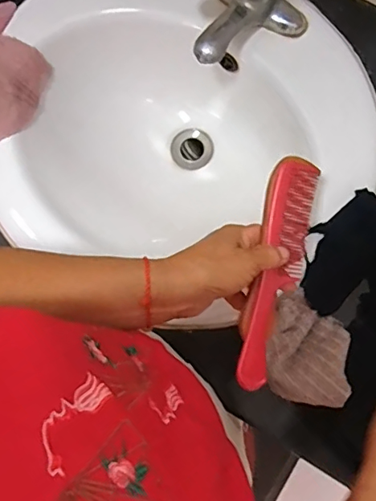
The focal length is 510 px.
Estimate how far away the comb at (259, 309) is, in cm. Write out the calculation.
Edges: (299, 158), (251, 391)
Real span ~ 21.8 cm
Span in pixels = sqrt((299 - 251)**2 + (391 - 158)**2) = 238 px
Distance from the camera = focal length * real span / span in pixels = 510 * 21.8 / 238 = 46.7 cm
